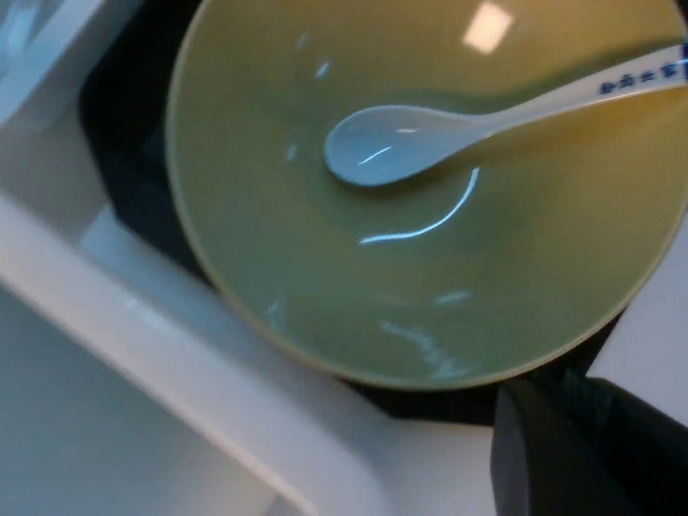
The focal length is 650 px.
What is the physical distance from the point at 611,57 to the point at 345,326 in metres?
0.178

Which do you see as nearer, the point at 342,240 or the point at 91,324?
the point at 91,324

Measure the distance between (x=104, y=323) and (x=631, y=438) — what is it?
16.4 centimetres

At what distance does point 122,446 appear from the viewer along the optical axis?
336mm

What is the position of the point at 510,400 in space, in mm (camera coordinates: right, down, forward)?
(28, 24, 112)

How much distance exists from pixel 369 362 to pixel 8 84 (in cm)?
21.3

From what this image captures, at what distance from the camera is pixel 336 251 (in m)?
0.332

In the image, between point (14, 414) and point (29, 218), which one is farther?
point (14, 414)

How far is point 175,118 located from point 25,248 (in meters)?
0.094

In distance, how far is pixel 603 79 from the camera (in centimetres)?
29.8

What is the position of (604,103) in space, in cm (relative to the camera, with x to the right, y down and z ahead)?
(12.1, -7.2, 31.2)

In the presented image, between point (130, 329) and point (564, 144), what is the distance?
8.95 inches

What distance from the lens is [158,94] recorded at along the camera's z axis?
0.367m

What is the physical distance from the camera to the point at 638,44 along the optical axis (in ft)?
0.998

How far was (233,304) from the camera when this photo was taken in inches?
10.39

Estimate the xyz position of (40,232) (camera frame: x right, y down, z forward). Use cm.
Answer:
(-10.2, -0.9, 21.3)

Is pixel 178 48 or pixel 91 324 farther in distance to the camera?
pixel 178 48

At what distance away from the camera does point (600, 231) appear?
0.297 meters

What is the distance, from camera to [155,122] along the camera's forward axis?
0.360 meters

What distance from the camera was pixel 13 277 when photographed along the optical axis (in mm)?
209

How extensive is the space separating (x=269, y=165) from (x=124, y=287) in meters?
0.133

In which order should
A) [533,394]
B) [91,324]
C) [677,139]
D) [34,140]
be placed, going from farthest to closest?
[34,140], [677,139], [91,324], [533,394]

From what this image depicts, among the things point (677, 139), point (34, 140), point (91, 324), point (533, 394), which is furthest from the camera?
point (34, 140)
